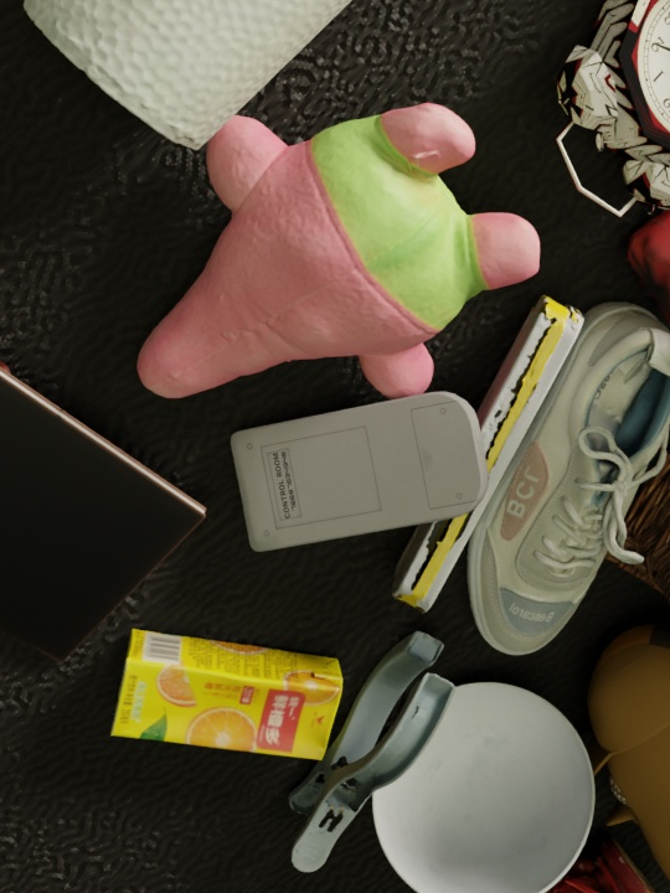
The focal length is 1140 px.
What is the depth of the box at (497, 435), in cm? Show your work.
Edges: (565, 305), (406, 604)
Actual size ≈ 20.8 cm
Size in the image = √((565 − 406)² + (604 − 305)²) = 339 px
Depth = focal length × actual size / size in the image = 1140 × 20.8 / 339 = 69.9 cm
